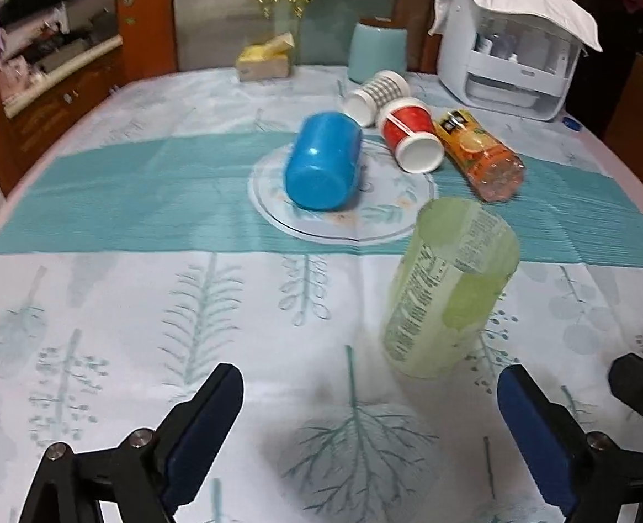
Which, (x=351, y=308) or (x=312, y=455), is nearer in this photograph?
(x=312, y=455)

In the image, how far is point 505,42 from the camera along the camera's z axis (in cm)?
45.8

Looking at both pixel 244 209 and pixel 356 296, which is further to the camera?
pixel 244 209

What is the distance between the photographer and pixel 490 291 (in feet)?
0.481

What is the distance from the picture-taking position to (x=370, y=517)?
15.1 centimetres

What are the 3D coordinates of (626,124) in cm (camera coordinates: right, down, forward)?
(184.2, -90.2, 133.3)

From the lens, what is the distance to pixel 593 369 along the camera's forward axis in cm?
20.5

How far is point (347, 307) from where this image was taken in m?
0.251

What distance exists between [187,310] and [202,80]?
1.930 feet

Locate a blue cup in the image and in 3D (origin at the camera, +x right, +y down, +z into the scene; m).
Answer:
(323, 160), at (0.000, -0.090, 0.293)

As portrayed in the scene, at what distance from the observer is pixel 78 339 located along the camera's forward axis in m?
0.223

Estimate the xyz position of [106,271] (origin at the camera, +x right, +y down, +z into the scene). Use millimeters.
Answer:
(-202, 7, 272)

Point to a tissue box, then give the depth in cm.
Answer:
(265, 59), 57.3 cm

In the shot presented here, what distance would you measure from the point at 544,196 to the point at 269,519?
452 mm

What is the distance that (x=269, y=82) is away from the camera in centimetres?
59.6

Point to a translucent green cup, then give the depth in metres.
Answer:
(448, 289), 0.150 metres

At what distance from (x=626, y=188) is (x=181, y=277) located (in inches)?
27.39

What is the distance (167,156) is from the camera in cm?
40.2

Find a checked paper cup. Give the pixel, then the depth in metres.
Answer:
[375,96], 0.423 metres

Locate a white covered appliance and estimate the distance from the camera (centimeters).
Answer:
[512,51], 47.3 centimeters

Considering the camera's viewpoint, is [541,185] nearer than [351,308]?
No

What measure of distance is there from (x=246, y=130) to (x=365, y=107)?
0.549ft

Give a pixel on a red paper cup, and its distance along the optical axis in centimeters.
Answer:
(411, 137), 34.1 centimeters
